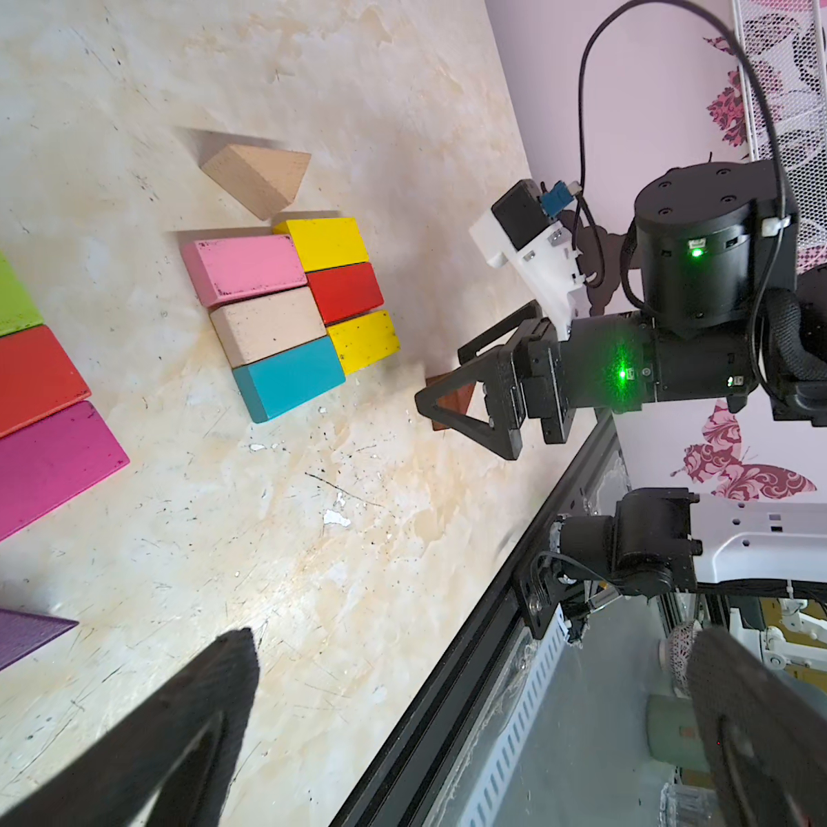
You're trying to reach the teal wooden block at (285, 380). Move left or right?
The answer is left.

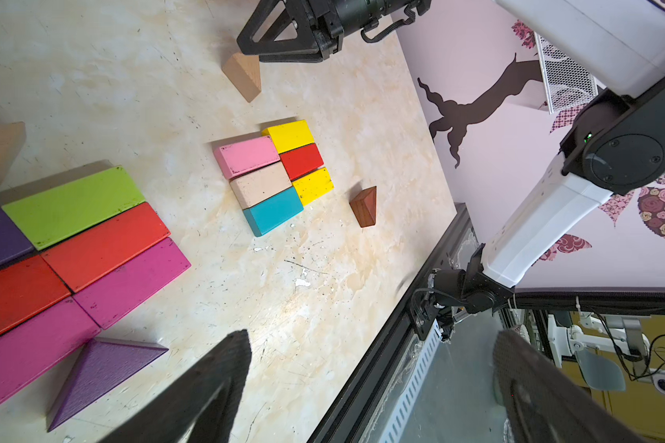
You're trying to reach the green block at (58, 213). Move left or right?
The answer is left.

